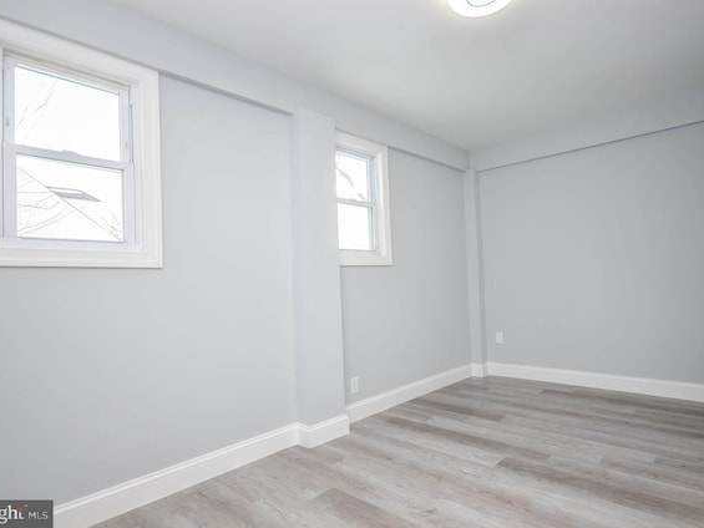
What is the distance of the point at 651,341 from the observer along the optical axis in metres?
3.67

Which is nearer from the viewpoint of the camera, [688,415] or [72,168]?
[72,168]

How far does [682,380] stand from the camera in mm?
3516

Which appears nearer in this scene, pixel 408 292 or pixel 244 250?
pixel 244 250

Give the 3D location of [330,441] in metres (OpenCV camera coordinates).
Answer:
(-0.15, 1.26, 2.95)

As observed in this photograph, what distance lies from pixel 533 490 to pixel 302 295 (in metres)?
1.80

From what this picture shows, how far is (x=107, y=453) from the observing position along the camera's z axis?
2.10m

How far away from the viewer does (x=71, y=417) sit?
201 centimetres

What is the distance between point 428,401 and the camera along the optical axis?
3.83 m

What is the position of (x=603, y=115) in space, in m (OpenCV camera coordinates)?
(2.35, -1.39, 3.82)

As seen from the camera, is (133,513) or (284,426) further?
(284,426)

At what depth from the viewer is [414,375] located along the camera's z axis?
399 cm

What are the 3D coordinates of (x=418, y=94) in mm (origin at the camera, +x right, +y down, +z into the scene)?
(532, -1361, 3323)

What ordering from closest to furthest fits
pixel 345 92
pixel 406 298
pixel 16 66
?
pixel 16 66, pixel 345 92, pixel 406 298

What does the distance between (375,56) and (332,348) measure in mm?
2044

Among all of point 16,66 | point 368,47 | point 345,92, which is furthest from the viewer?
point 345,92

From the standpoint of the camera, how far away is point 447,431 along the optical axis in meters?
3.04

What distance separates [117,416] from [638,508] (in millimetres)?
2568

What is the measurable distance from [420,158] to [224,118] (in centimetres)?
219

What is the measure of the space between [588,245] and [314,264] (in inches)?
110

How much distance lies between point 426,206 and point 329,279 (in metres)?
1.69

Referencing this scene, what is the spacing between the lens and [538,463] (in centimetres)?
244

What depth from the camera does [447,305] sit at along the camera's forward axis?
449cm
